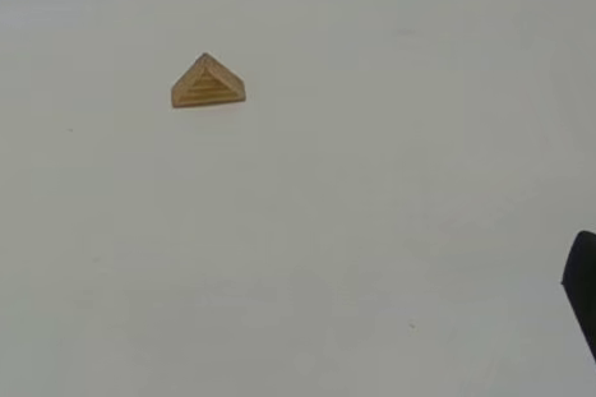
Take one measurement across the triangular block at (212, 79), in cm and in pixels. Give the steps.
Actual size ≈ 4.0 cm
Edges: (176, 82), (238, 77)
Apparent size = √((238 - 176)² + (82 - 77)²) = 62 px
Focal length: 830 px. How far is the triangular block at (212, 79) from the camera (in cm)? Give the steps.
Distance from the camera = focal length × actual size / apparent size = 830 × 4.0 / 62 = 53.5 cm
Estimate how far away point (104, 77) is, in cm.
56.9
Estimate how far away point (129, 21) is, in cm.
62.7
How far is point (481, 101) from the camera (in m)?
0.509
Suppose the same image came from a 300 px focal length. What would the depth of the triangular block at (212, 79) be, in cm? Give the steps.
Distance from the camera = focal length × actual size / apparent size = 300 × 4.0 / 62 = 19.4 cm
